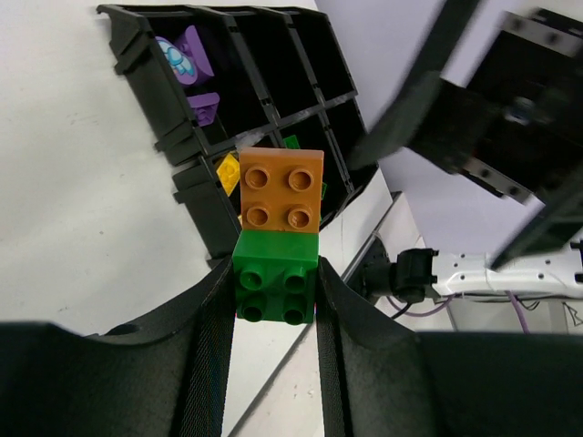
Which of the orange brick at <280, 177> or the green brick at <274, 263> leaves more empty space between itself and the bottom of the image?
the orange brick

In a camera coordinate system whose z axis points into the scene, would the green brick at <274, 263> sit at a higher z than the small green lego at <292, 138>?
no

